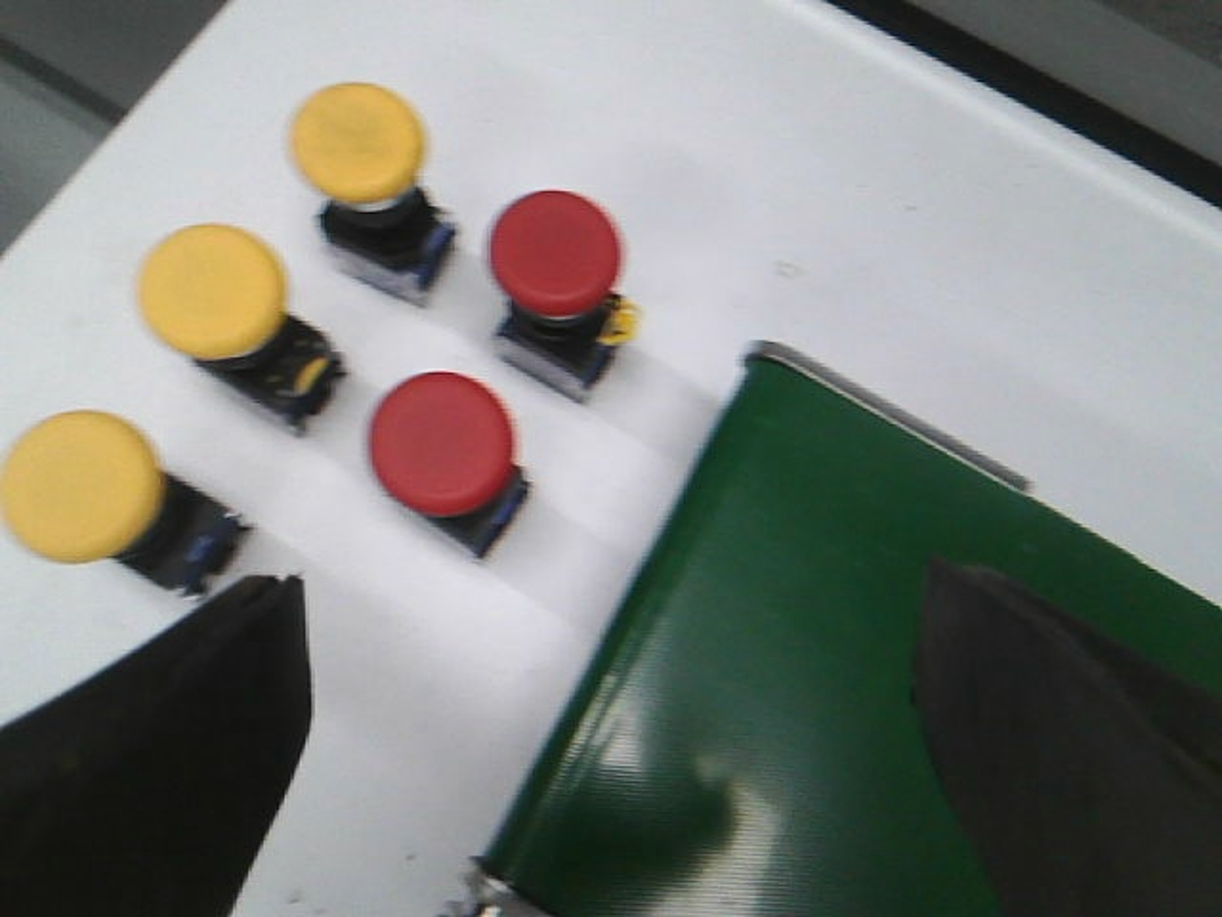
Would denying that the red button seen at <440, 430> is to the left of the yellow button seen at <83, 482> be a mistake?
no
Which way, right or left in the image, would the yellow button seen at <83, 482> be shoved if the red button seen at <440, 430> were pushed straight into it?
left
